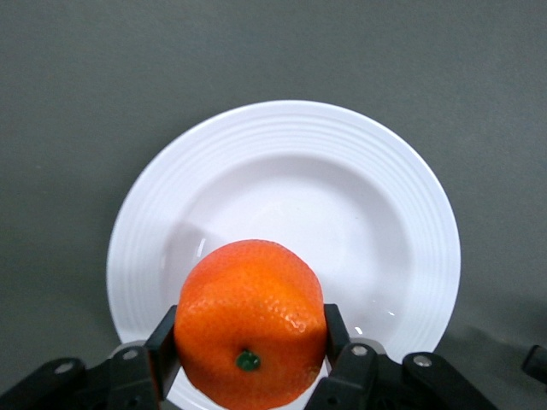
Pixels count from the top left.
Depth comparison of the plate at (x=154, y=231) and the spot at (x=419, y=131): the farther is the spot at (x=419, y=131).
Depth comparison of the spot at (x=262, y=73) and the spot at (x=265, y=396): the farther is the spot at (x=262, y=73).
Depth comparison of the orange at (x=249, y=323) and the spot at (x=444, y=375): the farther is the orange at (x=249, y=323).
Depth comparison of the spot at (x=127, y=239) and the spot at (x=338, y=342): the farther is the spot at (x=127, y=239).
